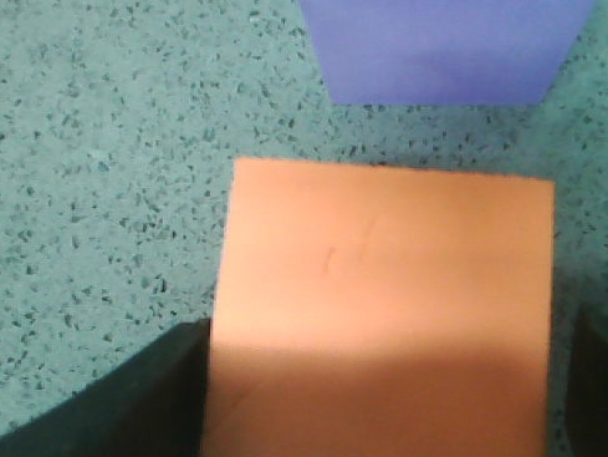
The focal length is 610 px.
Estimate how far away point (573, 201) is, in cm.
17.2
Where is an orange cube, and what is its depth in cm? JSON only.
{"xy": [382, 358], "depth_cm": 10.7}
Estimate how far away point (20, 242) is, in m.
0.18
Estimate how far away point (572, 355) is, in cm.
11.2
